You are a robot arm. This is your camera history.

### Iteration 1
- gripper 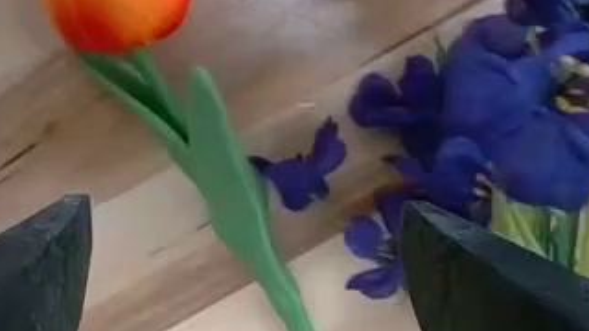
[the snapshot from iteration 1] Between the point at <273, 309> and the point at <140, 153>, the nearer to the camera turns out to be the point at <140, 153>.

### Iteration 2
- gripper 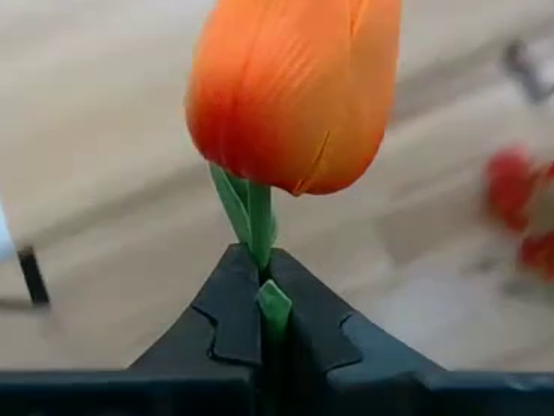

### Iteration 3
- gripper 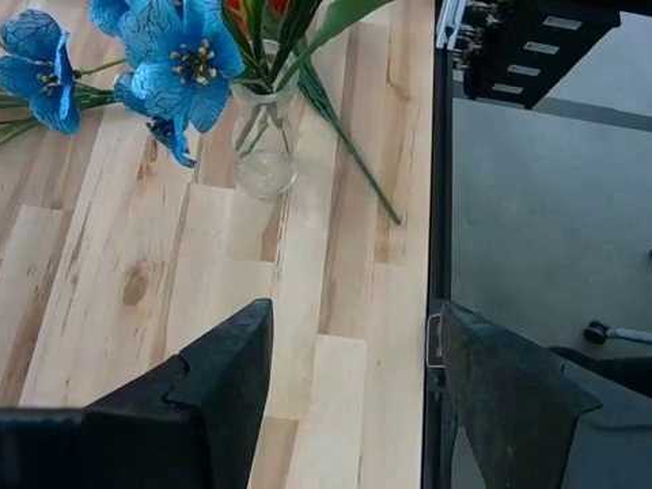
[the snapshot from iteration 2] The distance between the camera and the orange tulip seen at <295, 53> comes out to 79 millimeters.
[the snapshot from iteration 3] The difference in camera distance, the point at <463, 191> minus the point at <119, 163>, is 1014 millimeters.
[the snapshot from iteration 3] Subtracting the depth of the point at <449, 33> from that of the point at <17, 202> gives -108 millimeters.
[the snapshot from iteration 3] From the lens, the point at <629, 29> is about 1735 millimeters away.
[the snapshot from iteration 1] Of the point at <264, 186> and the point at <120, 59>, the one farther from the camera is the point at <264, 186>.
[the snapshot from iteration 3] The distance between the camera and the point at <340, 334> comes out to 372 millimeters.
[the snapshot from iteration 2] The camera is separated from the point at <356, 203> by 357 millimeters.
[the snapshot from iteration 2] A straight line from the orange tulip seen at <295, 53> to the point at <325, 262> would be 275 millimeters long.
